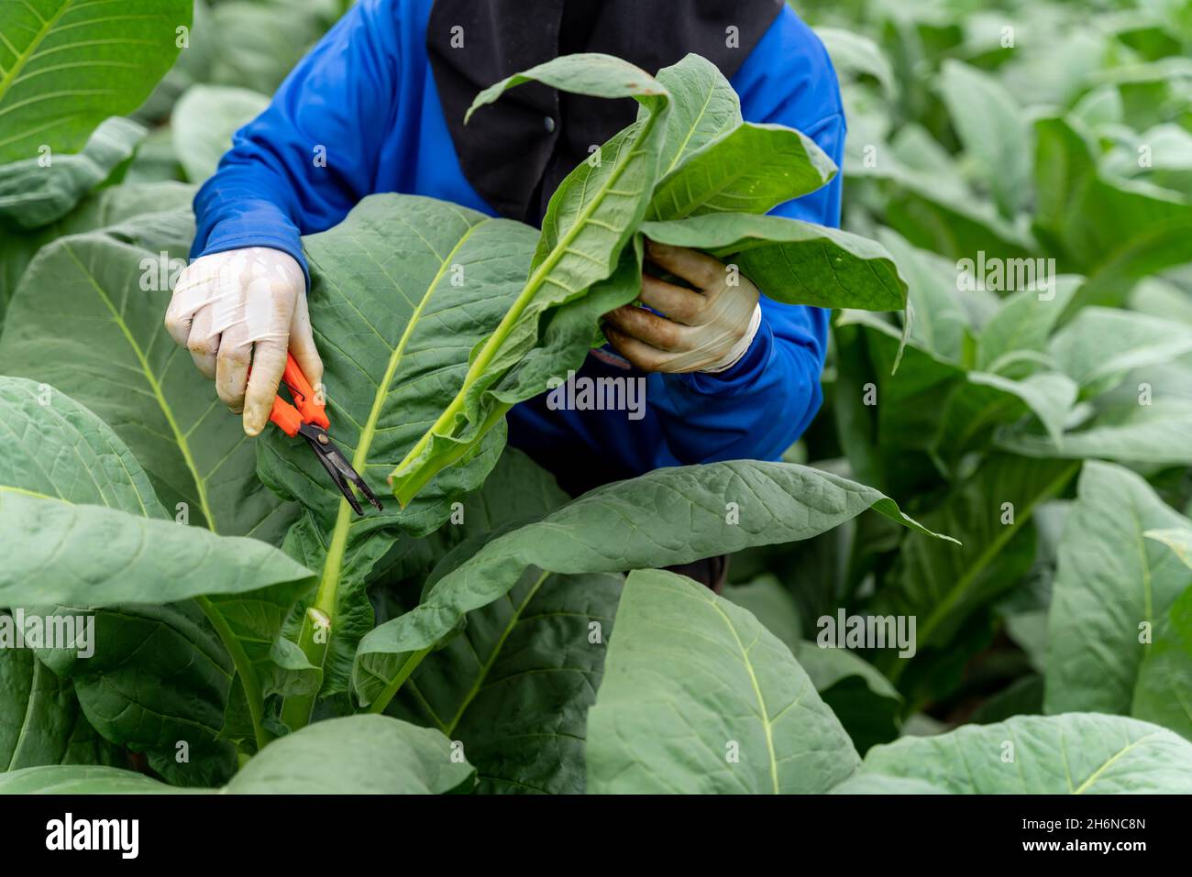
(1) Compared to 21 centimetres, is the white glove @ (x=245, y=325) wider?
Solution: No
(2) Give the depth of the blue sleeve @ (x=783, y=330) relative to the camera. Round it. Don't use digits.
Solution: One hundred forty-eight centimetres
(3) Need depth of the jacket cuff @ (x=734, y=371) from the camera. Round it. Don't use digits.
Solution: One hundred thirty-eight centimetres
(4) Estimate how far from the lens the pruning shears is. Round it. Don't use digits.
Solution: One hundred thirty-three centimetres
